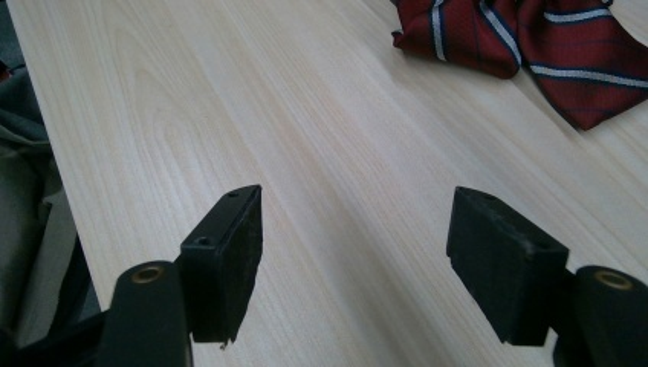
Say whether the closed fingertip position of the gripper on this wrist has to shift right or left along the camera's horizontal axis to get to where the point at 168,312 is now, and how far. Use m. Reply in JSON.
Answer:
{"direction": "left", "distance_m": 0.035}

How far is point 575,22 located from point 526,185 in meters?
0.094

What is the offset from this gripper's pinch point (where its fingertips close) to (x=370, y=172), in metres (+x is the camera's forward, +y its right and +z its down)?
(0.063, 0.016, -0.012)

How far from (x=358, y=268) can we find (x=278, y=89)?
0.371 feet

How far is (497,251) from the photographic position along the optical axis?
3.04 inches

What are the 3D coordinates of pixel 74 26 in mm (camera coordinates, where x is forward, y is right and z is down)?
(239, -181, -114)

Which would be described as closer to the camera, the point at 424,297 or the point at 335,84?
the point at 424,297

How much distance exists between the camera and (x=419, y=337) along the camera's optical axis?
0.148m

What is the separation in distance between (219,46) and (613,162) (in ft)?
0.756

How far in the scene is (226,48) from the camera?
21.4 cm

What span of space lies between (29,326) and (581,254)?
1.113 ft

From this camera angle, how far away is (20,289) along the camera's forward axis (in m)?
0.227

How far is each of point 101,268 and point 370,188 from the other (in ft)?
0.492

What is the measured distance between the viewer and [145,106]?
20.8 cm

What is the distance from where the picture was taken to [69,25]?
240 millimetres

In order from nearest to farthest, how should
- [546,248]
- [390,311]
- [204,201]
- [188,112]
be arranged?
1. [546,248]
2. [390,311]
3. [204,201]
4. [188,112]

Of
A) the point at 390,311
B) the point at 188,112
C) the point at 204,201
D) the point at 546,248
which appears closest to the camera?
the point at 546,248

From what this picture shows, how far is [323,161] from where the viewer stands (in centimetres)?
18.0

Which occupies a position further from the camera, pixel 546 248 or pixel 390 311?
pixel 390 311

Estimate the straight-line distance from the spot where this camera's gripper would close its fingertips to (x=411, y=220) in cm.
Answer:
6.4

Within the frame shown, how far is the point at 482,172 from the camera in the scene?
16.8 cm

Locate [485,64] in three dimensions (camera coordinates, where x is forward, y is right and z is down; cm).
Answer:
(17.6, 8.6, -6.3)

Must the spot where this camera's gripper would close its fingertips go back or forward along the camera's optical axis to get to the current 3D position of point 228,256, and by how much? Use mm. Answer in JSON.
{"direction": "back", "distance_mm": 40}

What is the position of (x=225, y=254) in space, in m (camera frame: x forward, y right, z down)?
(0.070, -0.021, 0.015)

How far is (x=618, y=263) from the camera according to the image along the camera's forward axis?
0.147 metres

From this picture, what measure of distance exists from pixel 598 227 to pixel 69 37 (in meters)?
0.344
